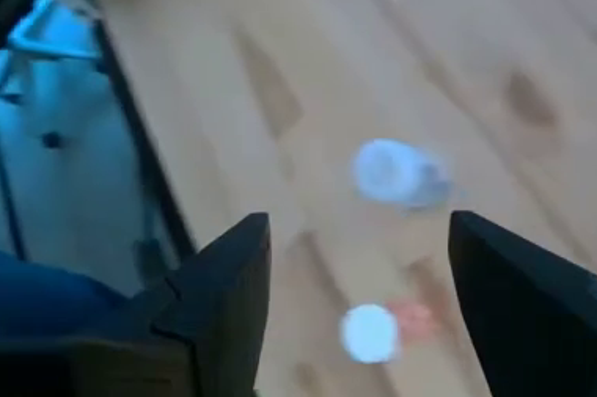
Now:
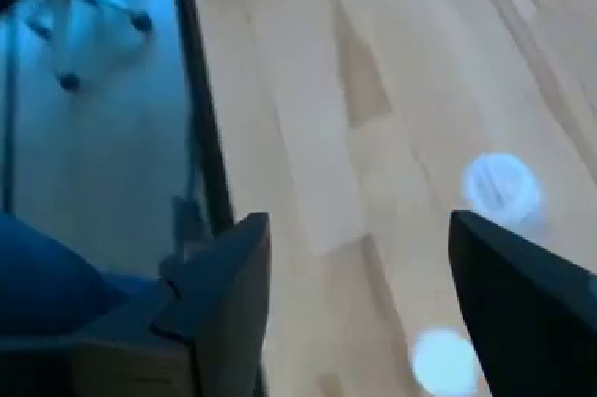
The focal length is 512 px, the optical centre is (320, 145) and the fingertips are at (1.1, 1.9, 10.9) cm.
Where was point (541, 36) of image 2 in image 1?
[411, 15]
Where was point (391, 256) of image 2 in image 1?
[333, 248]
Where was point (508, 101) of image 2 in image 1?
[397, 81]
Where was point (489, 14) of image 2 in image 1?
[366, 5]
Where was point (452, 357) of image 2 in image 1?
[376, 329]
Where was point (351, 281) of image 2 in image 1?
[303, 277]
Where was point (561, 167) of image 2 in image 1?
[453, 131]
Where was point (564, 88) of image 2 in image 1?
[440, 58]
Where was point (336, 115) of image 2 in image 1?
[259, 131]
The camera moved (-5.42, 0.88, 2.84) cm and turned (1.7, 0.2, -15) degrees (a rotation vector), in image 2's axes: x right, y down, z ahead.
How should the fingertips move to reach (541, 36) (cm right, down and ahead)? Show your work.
Same point in image 1: (411, 15)
Lens distortion: small
Without the rotation = (411, 15) rotated by (-1.7, -0.2, 15) degrees = (437, 58)
Shift in x = 437 - 541 = -104 px
Pixels from centre = 437 - 320 = 117 px
Depth = (focal length × move right - pixels from centre × move ahead) / shift = (512 × (-5.42) - 117 × 2.84) / (-104) = (-2775.04 - 332.28) / (-104) = -3107.32 / (-104) = 29.9 cm
Right of the camera = (x - centre x) × depth / focal length = (541 - 320) × 29.9 / 512 = 12.9 cm
Down from the camera = (y - centre y) × depth / focal length = (36 - 145) × 29.9 / 512 = -6.4 cm
Offset = (right, down, depth) - fingertips = (12.9, -6.4, 29.9) - (1.1, 1.9, 10.9) = (11.8, -8.3, 19.0) cm
Between the fingers? no
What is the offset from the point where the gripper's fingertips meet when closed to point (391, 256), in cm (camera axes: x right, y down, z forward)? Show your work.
Same point in image 1: (333, 248)
Lens distortion: small
Without the rotation = (333, 248) rotated by (-1.7, -0.2, 15) degrees = (302, 263)
Shift in x = 302 - 391 = -89 px
Pixels from centre = 302 - 320 = -18 px
Depth = (focal length × move right - pixels from centre × move ahead) / shift = (512 × (-5.42) - (-18) × 2.84) / (-89) = (-2775.04 - (-51.12)) / (-89) = -2723.92 / (-89) = 30.6 cm
Right of the camera = (x - centre x) × depth / focal length = (391 - 320) × 30.6 / 512 = 4.2 cm
Down from the camera = (y - centre y) × depth / focal length = (256 - 145) × 30.6 / 512 = 6.6 cm
Offset = (right, down, depth) - fingertips = (4.2, 6.6, 30.6) - (1.1, 1.9, 10.9) = (3.1, 4.7, 19.7) cm
Between the fingers? no
